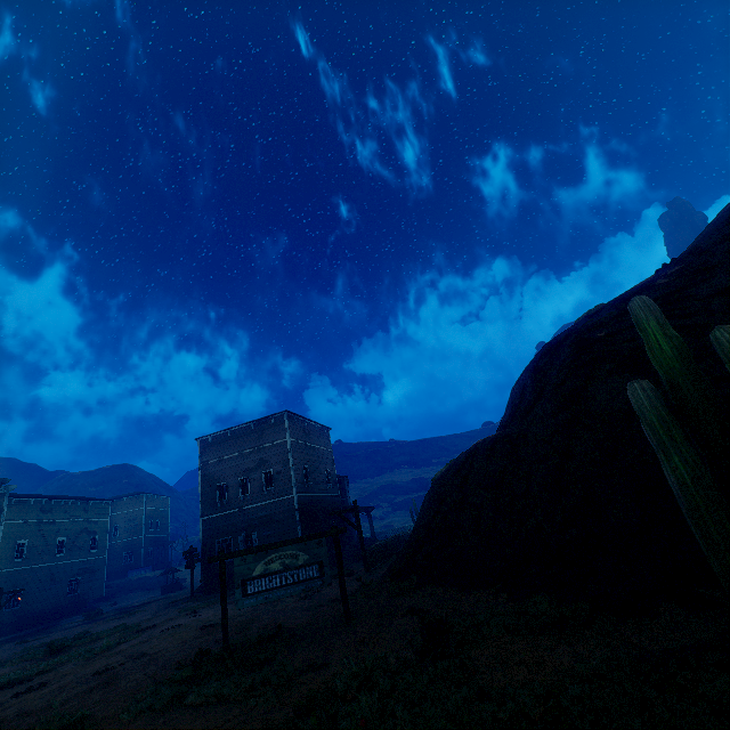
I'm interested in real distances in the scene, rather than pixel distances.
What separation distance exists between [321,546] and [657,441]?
807 centimetres

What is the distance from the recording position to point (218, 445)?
94.3ft

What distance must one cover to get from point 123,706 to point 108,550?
2375 inches

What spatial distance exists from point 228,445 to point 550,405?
2524cm

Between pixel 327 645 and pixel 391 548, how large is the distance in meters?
14.5

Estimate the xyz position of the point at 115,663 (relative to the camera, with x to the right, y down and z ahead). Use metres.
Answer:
(-7.19, 8.60, 10.52)

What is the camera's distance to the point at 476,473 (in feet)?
35.8

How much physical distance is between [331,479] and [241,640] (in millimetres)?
22060

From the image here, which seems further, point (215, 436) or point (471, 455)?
point (215, 436)

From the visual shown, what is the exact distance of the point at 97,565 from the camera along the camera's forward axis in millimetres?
40625

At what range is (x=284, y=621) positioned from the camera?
36.3ft

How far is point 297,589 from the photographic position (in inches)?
360

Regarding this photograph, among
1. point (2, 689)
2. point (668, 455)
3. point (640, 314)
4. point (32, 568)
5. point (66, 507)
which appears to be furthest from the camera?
point (66, 507)

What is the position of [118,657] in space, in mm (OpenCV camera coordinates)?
(-7590, 8993, 11219)

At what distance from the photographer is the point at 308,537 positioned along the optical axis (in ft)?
31.8

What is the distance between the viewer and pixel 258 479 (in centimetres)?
2669

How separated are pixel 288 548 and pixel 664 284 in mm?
13050

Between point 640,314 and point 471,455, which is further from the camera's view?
point 471,455

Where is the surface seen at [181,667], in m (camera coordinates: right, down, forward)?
(-3.98, 6.58, 7.93)

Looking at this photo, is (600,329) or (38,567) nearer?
(600,329)

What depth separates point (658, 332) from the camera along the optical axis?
479 cm

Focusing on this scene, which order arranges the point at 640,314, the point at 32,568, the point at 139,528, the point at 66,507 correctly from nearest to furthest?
the point at 640,314
the point at 32,568
the point at 66,507
the point at 139,528

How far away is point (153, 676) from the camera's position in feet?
27.5
